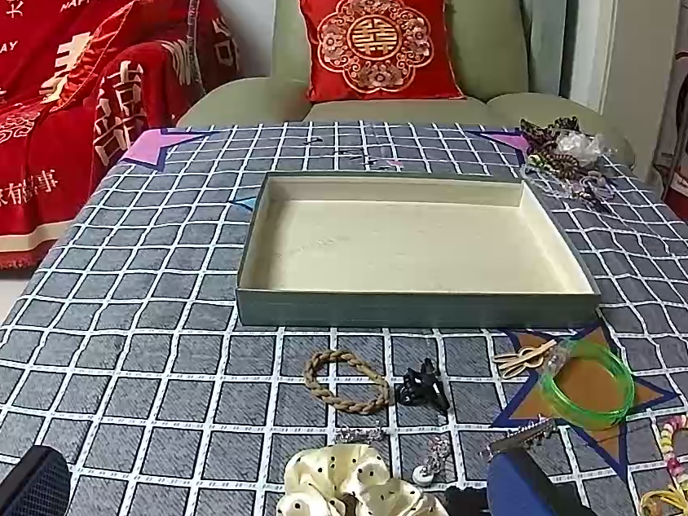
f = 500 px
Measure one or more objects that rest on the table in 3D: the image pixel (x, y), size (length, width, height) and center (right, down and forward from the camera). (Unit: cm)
1. black hair claw clip: [423, 386]; [3.7, 2.4, 1.6]; [5.6, 8.4, 32.8] cm

